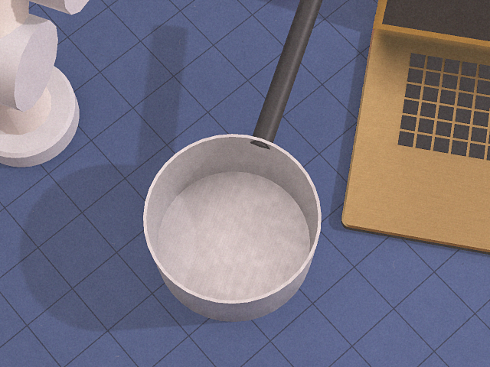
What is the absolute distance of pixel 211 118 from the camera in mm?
1078

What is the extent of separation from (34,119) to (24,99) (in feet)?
0.332

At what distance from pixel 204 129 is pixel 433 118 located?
9.75 inches

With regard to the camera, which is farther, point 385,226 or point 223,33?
point 223,33

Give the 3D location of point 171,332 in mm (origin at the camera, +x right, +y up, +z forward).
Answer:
(-75, -152, 999)

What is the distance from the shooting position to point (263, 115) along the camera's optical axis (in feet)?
3.193

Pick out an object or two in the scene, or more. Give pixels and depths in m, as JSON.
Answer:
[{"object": "pot", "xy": [238, 209], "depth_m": 1.039}]

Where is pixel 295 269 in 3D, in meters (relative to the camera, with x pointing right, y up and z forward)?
(0.052, -0.089, 1.016)

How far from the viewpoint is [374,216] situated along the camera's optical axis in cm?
102.7

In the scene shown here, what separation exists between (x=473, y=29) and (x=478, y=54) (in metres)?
0.031

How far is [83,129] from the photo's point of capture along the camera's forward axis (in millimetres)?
1075

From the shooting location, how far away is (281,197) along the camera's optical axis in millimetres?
1043

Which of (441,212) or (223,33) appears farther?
(223,33)

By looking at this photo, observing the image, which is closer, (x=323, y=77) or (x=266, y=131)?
(x=266, y=131)

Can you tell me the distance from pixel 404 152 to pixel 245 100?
0.600ft

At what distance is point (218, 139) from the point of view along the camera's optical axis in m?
0.972

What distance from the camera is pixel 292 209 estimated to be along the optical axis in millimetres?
1039

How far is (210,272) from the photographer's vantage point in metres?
1.016
